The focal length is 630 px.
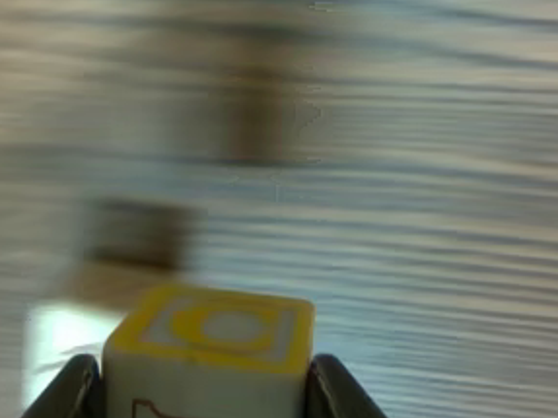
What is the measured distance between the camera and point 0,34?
15.4 cm

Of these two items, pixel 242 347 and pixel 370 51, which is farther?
pixel 370 51

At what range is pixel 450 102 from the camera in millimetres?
160

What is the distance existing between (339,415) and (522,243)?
110 mm

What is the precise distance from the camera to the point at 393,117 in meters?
0.161

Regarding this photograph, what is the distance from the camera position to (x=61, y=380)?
0.082 metres

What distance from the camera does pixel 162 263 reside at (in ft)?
0.570

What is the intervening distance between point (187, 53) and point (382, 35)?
0.048 m

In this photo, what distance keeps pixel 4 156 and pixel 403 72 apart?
0.107 meters

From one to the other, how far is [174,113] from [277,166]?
0.030 metres

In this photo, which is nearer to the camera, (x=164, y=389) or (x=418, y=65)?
(x=164, y=389)

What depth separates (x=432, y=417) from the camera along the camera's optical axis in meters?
0.188

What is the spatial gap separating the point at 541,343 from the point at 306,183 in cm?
7.6

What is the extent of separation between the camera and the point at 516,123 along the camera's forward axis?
0.161 meters

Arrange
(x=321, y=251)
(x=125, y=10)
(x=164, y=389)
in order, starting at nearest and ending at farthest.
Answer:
(x=164, y=389) → (x=125, y=10) → (x=321, y=251)

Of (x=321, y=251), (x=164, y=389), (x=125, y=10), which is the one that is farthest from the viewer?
(x=321, y=251)

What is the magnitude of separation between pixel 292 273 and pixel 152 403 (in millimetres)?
88

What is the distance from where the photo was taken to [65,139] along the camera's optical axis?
0.534ft

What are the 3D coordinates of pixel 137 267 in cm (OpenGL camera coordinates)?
(-4.0, -1.6, -17.4)

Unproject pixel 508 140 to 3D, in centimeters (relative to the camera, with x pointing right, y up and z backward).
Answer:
(5.6, 1.7, -16.3)

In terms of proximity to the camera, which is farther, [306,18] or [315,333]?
[315,333]

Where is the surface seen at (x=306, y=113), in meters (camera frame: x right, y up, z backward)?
(0.006, 0.024, -0.161)

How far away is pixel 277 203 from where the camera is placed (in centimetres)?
16.8
